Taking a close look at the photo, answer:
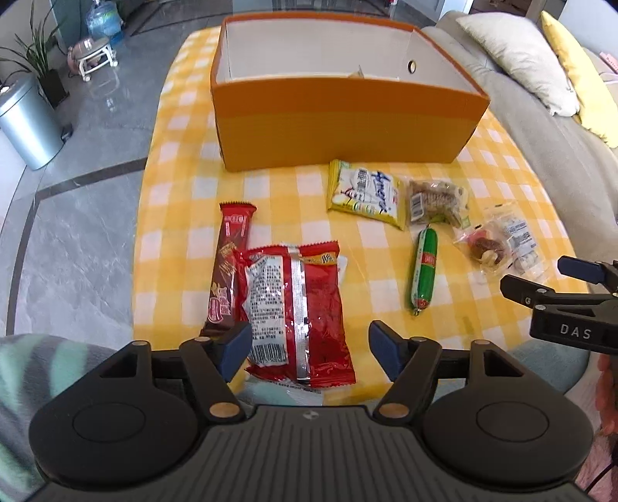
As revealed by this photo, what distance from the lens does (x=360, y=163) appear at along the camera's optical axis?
31.0 cm

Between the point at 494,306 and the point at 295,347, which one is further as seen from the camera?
the point at 494,306

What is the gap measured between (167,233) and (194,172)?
76mm

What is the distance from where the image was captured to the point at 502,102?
1.679 feet

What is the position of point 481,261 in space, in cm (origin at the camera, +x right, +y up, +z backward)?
(17.6, -0.3, -26.0)

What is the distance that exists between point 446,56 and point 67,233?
102.1cm

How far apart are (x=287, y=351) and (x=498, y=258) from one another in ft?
0.73

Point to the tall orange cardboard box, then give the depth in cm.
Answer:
(339,128), 25.7 cm

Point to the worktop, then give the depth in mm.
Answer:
(185, 200), 270 mm

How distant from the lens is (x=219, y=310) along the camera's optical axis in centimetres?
21.7

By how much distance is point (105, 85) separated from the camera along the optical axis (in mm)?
1014

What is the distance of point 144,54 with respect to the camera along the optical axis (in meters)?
1.15

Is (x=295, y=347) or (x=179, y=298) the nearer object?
(x=295, y=347)

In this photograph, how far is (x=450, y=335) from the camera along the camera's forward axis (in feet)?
0.78

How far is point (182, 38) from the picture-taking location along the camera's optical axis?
4.070 feet

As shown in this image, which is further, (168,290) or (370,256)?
(370,256)

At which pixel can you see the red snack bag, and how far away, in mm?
[299,313], 199 mm

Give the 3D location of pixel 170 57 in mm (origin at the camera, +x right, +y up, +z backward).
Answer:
(-737, 1057, -1115)

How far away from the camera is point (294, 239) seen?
26.2 centimetres

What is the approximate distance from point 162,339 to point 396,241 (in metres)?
0.23
